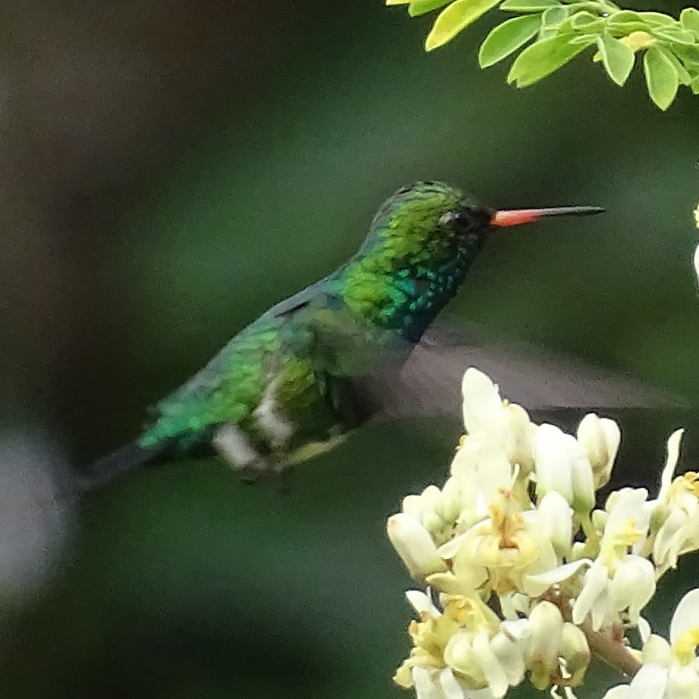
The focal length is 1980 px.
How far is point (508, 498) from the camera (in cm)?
23.5
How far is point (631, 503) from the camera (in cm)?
23.5
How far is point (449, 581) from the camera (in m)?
0.232
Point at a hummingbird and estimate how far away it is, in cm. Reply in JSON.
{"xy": [338, 345], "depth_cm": 32.6}
